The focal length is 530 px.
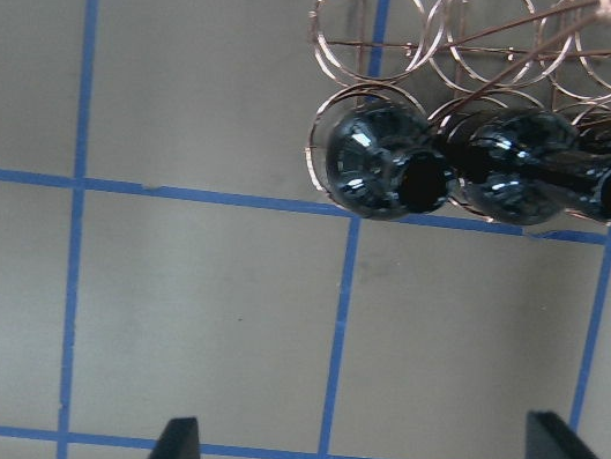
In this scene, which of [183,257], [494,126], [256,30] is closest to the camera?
[494,126]

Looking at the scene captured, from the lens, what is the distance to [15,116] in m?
0.461

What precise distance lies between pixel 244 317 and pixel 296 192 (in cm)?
12.4

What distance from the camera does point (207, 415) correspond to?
1.652ft

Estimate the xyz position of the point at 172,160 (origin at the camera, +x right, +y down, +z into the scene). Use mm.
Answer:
(-115, -60, 467)

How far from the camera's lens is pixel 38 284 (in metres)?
0.484

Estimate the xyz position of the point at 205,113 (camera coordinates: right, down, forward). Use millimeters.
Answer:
(-86, -99, 462)

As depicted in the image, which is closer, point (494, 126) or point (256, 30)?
point (494, 126)

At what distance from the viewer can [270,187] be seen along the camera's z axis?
18.57 inches

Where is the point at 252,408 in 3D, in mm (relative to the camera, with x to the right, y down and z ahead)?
(-50, 168, 503)

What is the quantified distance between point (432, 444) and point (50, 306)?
37.7cm

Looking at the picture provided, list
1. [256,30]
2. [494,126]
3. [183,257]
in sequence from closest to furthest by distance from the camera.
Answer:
[494,126] → [256,30] → [183,257]

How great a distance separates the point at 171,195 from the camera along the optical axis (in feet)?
1.549

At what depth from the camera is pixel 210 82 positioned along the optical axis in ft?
1.501

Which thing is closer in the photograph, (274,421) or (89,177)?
(89,177)

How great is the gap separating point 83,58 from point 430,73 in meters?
0.295

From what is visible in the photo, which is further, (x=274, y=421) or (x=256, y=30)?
(x=274, y=421)

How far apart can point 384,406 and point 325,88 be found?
298mm

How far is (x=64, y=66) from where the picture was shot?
0.455m

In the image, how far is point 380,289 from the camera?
19.15 inches

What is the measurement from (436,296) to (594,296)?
0.489ft

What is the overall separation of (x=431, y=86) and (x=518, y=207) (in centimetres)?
19.2

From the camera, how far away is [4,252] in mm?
479
